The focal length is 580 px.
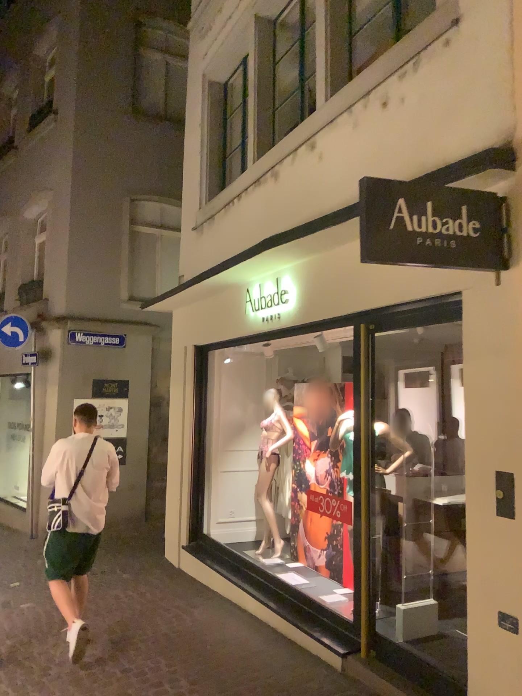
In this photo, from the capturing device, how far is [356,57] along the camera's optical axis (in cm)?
416

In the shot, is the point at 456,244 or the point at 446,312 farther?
the point at 446,312

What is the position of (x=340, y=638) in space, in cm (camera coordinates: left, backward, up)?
(-53, -384, -198)

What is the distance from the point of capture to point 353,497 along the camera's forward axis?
3906 millimetres

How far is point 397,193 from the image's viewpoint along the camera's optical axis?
101 inches

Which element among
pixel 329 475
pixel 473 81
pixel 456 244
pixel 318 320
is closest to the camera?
pixel 456 244

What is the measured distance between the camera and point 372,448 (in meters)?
3.97

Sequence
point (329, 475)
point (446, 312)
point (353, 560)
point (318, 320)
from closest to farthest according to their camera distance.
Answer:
1. point (446, 312)
2. point (353, 560)
3. point (318, 320)
4. point (329, 475)

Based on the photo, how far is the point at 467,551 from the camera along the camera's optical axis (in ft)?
9.22

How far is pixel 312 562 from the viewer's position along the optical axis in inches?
179

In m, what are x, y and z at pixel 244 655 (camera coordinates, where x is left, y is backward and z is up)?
(0.10, -3.97, -2.16)

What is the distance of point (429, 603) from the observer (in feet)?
13.4

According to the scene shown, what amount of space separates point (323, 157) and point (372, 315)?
1.30 meters

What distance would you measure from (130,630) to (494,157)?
4.01 m

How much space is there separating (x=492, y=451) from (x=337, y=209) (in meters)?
1.90

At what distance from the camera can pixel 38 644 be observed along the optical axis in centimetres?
413

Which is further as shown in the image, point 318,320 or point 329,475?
point 329,475

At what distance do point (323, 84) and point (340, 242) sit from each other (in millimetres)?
1436

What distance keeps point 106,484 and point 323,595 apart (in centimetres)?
181

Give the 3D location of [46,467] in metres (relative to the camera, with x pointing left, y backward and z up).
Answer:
(1.56, -4.23, -0.93)

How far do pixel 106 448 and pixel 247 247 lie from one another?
1.91m

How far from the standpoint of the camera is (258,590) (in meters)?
4.89

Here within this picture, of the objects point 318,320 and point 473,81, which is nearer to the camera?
point 473,81
